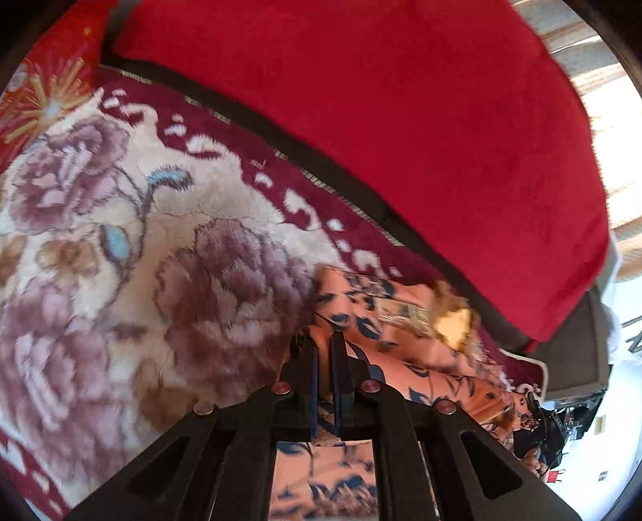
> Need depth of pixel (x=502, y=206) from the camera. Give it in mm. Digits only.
321
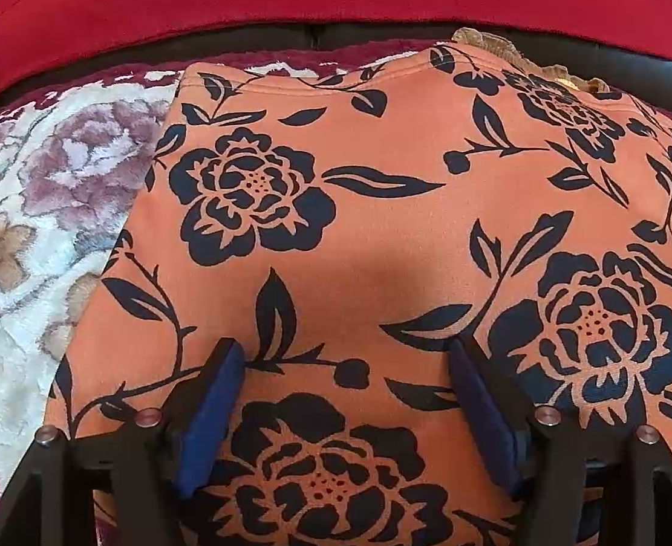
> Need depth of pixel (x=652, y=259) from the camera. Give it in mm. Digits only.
121
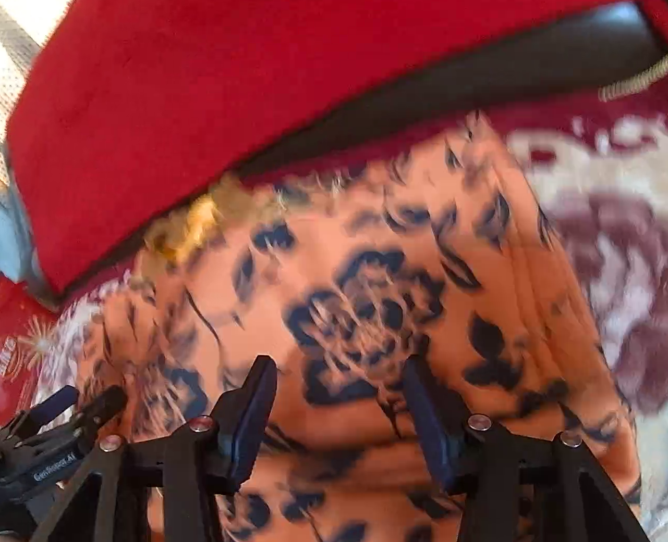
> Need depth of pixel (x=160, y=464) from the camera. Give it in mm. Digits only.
63
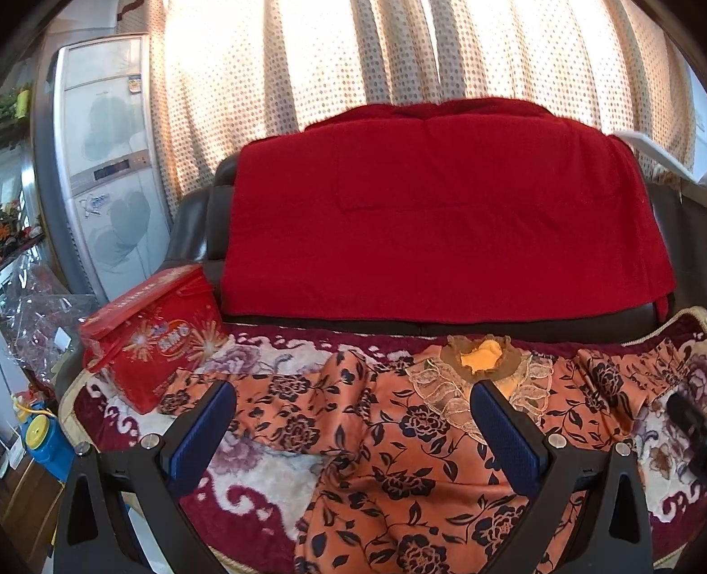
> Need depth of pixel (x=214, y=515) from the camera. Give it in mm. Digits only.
235
